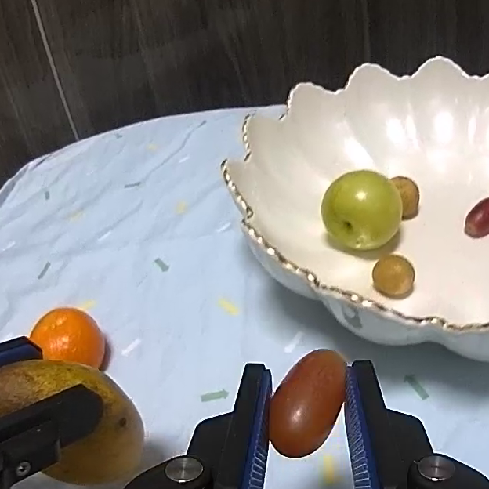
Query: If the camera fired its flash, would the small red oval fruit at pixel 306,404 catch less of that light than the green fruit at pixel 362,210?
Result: no
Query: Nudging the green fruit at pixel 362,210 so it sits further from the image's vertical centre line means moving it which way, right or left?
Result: right
